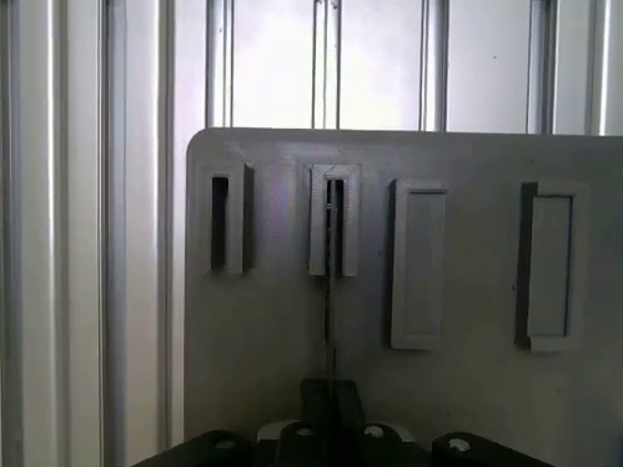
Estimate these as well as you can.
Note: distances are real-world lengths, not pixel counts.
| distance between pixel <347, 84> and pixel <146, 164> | 8.0 cm. |
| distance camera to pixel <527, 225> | 17.2 cm. |
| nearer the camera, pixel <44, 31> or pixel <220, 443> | Pixel <220, 443>. |
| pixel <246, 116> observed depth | 18.2 cm. |
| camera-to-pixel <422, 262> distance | 16.8 cm. |
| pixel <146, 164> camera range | 18.1 cm. |
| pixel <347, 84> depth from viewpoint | 18.3 cm. |
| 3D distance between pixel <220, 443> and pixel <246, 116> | 12.0 cm. |
